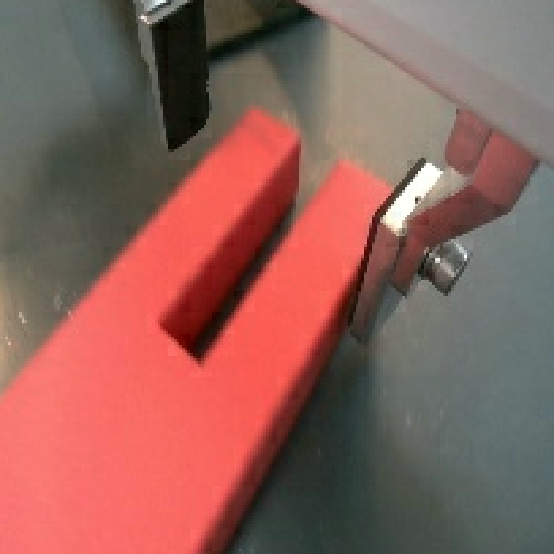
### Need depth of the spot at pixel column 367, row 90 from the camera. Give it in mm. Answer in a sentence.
The estimated depth of the spot at pixel column 367, row 90 from the camera is 207 mm.

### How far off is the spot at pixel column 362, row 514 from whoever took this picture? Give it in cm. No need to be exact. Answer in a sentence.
Along the camera's viewing axis, the spot at pixel column 362, row 514 is 12 cm out.

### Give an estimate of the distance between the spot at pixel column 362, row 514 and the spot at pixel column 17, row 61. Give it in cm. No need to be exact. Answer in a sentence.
Measured in 3D, the distance from the spot at pixel column 362, row 514 to the spot at pixel column 17, row 61 is 23 cm.

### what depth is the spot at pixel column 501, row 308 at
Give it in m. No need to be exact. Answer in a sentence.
The spot at pixel column 501, row 308 appears at a camera distance of 0.15 m.

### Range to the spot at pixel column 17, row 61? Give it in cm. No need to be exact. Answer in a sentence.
The spot at pixel column 17, row 61 lies at roughly 22 cm from the camera.

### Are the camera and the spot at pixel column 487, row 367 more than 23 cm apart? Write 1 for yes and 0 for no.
0

